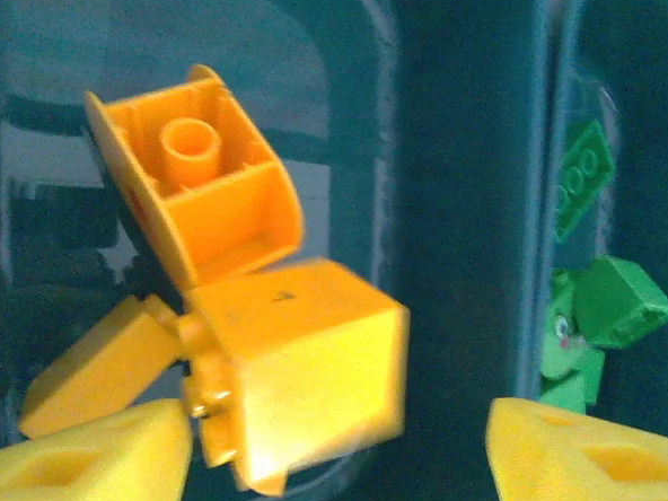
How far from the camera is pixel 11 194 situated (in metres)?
0.12

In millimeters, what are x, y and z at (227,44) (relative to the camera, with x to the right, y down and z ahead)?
(-36, -70, 151)

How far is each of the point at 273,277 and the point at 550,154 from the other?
0.327ft

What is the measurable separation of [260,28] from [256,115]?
30mm

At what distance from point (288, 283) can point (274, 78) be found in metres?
0.09

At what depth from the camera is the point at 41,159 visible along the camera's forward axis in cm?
12.5

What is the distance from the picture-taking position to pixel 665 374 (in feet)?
0.81

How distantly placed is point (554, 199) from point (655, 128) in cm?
16.5

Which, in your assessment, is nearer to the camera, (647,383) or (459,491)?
(459,491)

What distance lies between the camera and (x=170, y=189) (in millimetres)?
115

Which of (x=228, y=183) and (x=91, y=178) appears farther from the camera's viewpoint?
(x=91, y=178)

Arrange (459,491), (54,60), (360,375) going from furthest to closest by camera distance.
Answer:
(459,491)
(54,60)
(360,375)

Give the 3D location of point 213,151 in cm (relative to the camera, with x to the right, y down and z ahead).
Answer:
(-2.9, -2.4, 10.9)

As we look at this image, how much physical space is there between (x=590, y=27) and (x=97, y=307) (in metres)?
0.24

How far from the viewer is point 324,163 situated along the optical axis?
17.4cm

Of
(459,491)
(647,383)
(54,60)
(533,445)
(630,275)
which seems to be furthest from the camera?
(647,383)

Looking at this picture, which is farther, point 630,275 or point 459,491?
point 630,275

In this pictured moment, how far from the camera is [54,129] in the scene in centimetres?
12.7

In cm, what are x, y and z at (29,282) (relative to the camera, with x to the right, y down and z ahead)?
(-8.7, 0.9, 12.5)

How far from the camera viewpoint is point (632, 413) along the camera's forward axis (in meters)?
0.26

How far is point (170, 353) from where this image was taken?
11.9cm

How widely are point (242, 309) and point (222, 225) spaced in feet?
0.09

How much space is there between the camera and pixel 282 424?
9.1 cm
